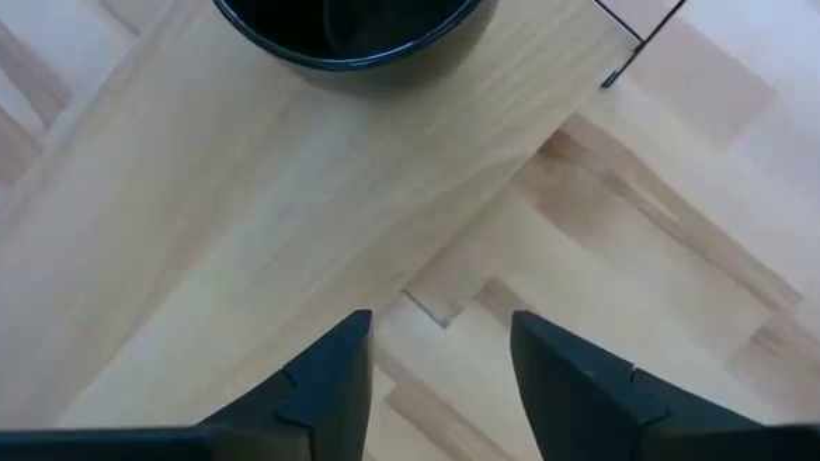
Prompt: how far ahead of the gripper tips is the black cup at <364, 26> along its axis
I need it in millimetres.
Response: 157 mm

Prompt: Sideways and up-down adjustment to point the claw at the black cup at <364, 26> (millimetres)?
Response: left: 35 mm, then up: 82 mm

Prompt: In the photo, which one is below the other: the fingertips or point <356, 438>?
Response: point <356, 438>

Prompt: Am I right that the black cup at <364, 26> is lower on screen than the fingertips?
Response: no

